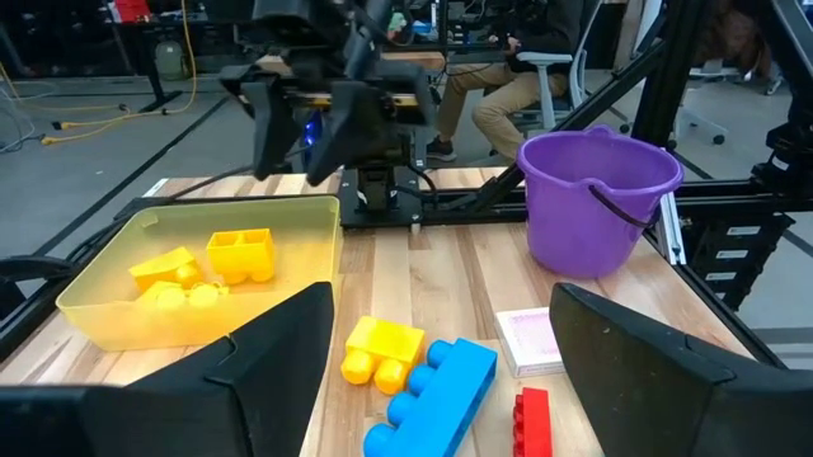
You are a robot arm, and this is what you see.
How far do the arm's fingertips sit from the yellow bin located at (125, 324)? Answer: 0.393 metres.
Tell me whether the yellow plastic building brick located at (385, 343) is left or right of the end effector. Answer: Left.
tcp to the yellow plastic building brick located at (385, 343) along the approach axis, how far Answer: 0.215 metres.
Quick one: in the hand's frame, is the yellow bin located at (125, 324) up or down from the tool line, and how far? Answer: 0.155 metres down.
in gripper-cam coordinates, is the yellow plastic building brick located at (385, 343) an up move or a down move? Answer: Down.
